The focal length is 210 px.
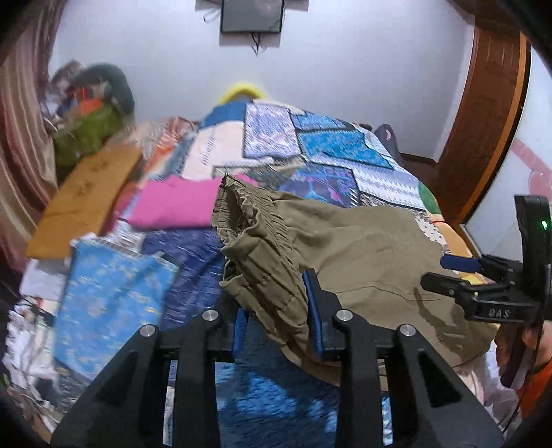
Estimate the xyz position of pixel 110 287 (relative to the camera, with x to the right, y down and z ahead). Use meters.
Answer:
(-0.222, 0.088, 0.209)

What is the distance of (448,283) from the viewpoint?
0.140m

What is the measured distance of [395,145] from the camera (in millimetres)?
1515

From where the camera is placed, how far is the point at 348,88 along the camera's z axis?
1368 mm

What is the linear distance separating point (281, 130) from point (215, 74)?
103.8cm

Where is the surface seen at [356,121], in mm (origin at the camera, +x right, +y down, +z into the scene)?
(695, -871, 1597)

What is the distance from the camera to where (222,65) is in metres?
1.153

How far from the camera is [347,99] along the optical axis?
1448 millimetres

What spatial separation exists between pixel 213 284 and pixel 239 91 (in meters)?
1.474

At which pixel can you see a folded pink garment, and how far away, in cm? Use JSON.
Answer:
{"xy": [173, 203], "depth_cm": 37.5}

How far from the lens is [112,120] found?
1.093 meters

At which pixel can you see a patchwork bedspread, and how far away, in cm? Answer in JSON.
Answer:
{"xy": [331, 152], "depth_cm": 48.6}

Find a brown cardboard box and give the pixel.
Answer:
(86, 196)

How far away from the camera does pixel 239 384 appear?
0.149 meters

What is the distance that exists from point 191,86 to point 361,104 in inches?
53.43

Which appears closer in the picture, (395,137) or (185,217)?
(185,217)

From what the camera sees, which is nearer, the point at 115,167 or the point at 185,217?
the point at 185,217

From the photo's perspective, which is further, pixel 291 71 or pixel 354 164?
pixel 291 71

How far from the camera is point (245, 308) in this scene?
0.091 meters

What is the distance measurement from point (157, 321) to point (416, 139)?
244.0cm
